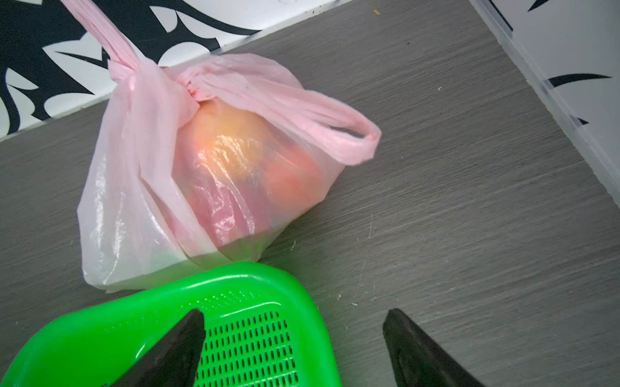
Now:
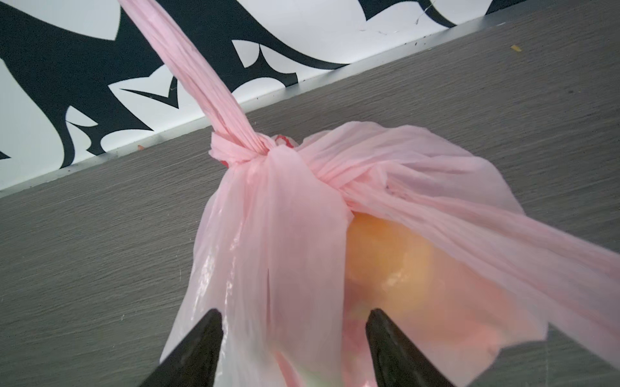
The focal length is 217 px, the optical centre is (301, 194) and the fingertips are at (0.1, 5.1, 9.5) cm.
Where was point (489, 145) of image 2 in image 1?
[351, 85]
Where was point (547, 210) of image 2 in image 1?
[383, 127]
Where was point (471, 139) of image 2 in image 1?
[340, 82]
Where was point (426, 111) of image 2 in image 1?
[310, 63]
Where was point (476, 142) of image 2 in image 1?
[343, 83]
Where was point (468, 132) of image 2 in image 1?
[338, 77]
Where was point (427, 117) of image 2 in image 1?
[311, 68]
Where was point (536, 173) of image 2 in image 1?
[379, 102]
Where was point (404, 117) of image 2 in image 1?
[295, 69]
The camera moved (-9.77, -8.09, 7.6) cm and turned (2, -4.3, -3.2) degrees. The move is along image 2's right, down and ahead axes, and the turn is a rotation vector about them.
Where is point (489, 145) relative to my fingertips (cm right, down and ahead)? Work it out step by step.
Match in image 1: (351, 85)
Lens distortion: small
Without the rotation = (351, 85) rotated by (-2, 4.3, 3.2) degrees = (373, 96)
Parallax in x = 373 - 489 = -116 px
Pixels from centre = 373 - 301 = 72 px
Depth = (focal length * move right - pixels from centre * move ahead) / parallax = (217 * (-9.77) - 72 * 7.6) / (-116) = (-2120.09 - 547.2) / (-116) = -2667.29 / (-116) = 23.0 cm
Right of the camera: about 20.1 cm
Down from the camera: about -4.8 cm
Offset = (right, down, depth) - fingertips = (20.1, -4.8, 23.0) - (0.1, 5.1, 9.5) = (20.0, -9.9, 13.5) cm
Between the fingers? no
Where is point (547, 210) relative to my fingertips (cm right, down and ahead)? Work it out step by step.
Match in image 1: (383, 127)
Lens distortion: small
Without the rotation = (383, 127) rotated by (-2, 4.3, 3.2) degrees = (405, 138)
Parallax in x = 405 - 547 = -142 px
Pixels from centre = 405 - 301 = 104 px
Depth = (focal length * move right - pixels from centre * move ahead) / parallax = (217 * (-9.77) - 104 * 7.6) / (-142) = (-2120.09 - 790.4) / (-142) = -2910.49 / (-142) = 20.5 cm
Right of the camera: about 23.4 cm
Down from the camera: about 1.4 cm
Offset = (right, down, depth) - fingertips = (23.4, 1.4, 20.5) - (0.1, 5.1, 9.5) = (23.3, -3.7, 11.0) cm
Between the fingers? no
